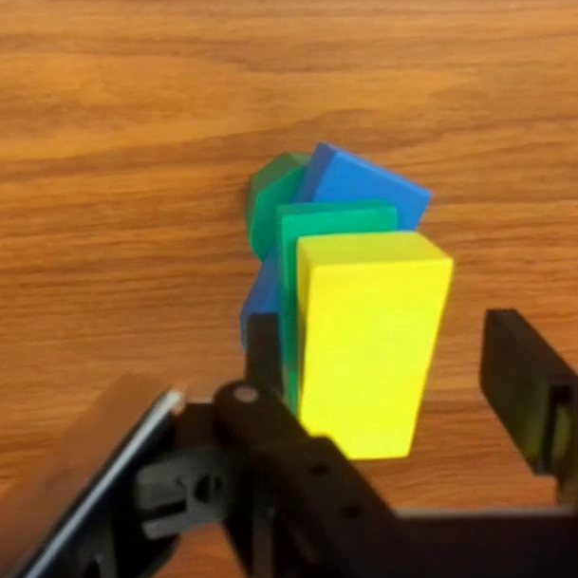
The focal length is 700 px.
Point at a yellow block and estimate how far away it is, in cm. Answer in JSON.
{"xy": [372, 273], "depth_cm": 15.1}
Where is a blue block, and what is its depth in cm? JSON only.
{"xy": [343, 178], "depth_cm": 18.0}
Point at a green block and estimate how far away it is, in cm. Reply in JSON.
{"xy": [275, 180], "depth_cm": 21.4}
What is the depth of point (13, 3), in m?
0.227
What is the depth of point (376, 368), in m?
0.166
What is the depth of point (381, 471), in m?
0.284
